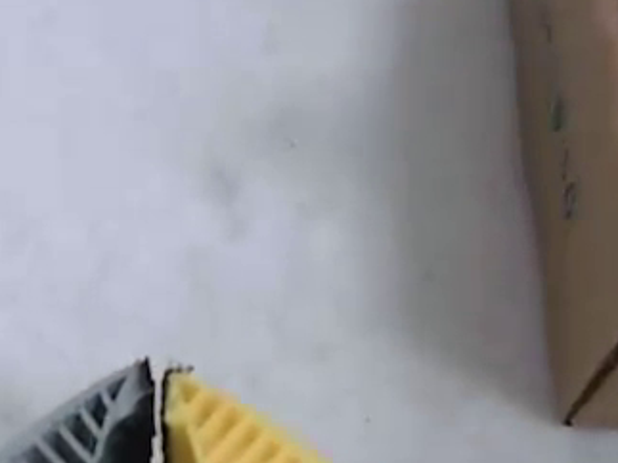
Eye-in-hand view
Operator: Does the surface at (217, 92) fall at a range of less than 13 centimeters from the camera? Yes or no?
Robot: No.
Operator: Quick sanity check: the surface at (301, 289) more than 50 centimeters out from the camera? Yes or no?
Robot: No.
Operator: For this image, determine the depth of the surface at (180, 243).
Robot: 21.0 centimeters.
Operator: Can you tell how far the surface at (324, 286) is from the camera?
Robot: 20.3 centimeters.
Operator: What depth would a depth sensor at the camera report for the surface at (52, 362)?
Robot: 19.2 centimeters.
